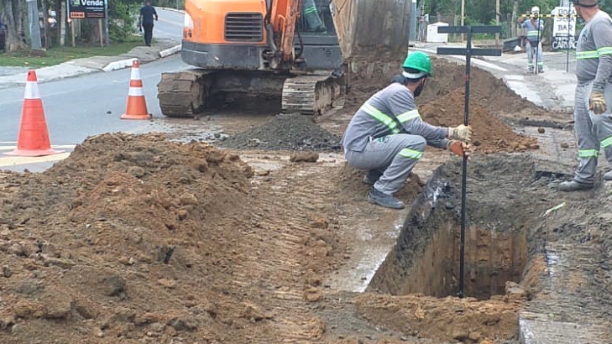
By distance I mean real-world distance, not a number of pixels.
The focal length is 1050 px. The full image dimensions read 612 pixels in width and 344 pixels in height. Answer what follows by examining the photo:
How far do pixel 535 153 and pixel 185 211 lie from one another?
564 cm

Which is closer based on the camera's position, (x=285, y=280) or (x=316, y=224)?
(x=285, y=280)

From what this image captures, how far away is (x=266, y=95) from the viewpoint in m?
15.5

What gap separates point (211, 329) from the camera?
5035 mm

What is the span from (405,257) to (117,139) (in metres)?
2.63

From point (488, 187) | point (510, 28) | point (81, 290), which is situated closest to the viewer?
point (81, 290)

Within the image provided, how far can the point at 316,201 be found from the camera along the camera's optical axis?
848 cm

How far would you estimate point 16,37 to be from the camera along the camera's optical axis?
1335 inches

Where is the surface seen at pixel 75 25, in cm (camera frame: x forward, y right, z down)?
(4145, -902, -575)

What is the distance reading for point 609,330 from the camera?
550 centimetres

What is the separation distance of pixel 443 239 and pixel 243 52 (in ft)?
20.5

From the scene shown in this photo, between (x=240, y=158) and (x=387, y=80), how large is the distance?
5.35m

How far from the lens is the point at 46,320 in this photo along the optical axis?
15.0 ft

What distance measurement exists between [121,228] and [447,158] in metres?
5.33

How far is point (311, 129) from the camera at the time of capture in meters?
12.1

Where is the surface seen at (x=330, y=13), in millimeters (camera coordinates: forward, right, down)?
(14952, 349, -2266)

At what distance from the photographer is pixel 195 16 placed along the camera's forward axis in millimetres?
14757

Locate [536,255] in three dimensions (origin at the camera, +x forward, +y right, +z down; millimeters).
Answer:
(7728, 1706, 620)

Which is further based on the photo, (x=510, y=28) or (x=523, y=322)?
(x=510, y=28)

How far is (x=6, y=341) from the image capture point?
442cm

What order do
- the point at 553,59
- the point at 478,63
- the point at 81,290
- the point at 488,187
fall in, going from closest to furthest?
the point at 81,290 → the point at 488,187 → the point at 478,63 → the point at 553,59

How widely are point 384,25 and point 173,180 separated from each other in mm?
6831

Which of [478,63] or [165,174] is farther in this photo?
[478,63]
